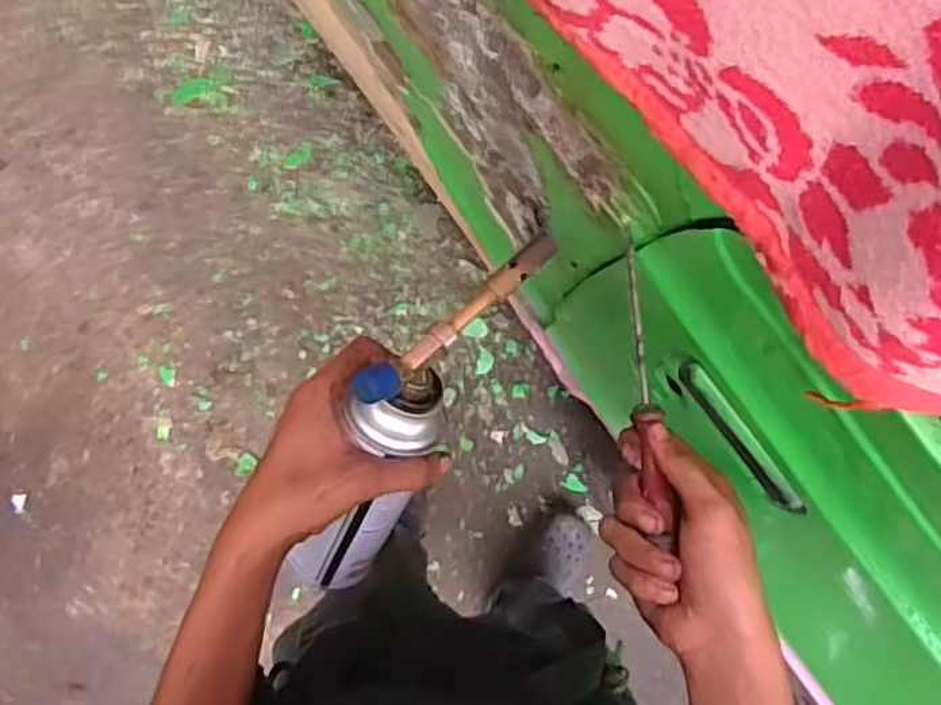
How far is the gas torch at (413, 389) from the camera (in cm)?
47.5
